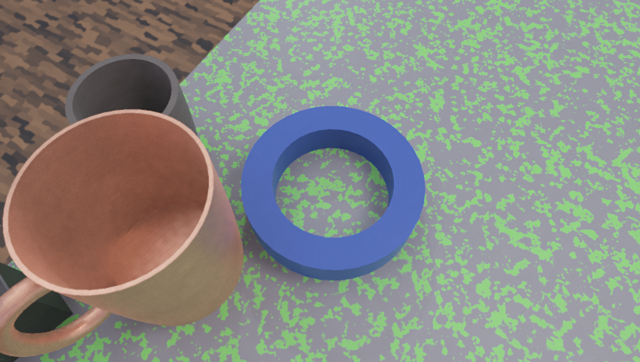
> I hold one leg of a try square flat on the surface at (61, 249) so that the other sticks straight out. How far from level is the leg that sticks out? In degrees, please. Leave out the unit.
1
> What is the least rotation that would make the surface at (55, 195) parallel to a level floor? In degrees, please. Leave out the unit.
90
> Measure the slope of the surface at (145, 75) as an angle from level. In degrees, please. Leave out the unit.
89
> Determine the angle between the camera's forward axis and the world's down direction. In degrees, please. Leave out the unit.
27
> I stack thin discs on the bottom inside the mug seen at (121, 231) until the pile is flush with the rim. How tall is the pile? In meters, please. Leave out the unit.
0.09
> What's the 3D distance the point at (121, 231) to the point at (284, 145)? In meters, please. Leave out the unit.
0.11
